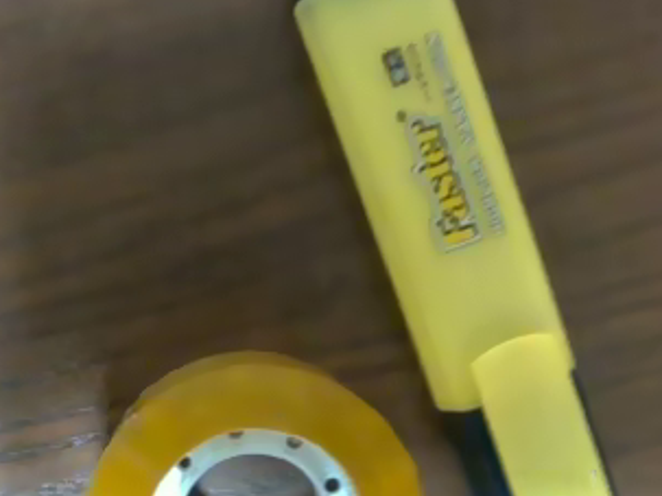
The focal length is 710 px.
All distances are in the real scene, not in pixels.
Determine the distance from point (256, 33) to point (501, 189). About 5.1 cm
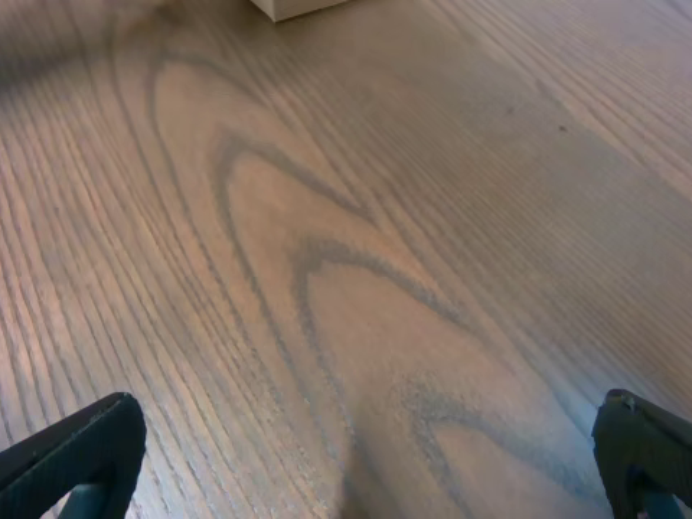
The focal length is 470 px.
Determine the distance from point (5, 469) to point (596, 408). About 21.8 cm
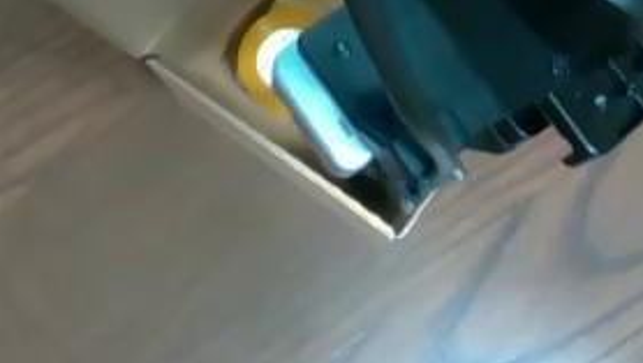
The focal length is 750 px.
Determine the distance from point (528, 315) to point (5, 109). About 31.5 cm
